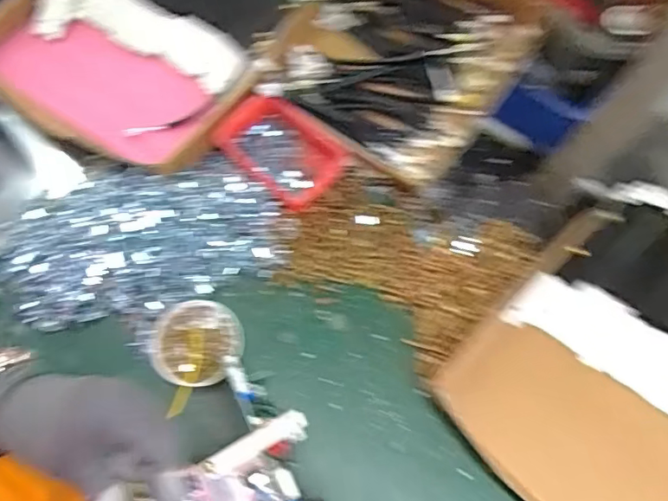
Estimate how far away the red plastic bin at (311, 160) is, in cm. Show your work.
Edges: (234, 109), (329, 190)
Actual size ~ 16.6 cm
Apparent size = sqrt((329 - 234)**2 + (190 - 109)**2) = 125 px
Focal length ~ 510 px
Depth = focal length * actual size / apparent size = 510 * 16.6 / 125 = 67.7 cm
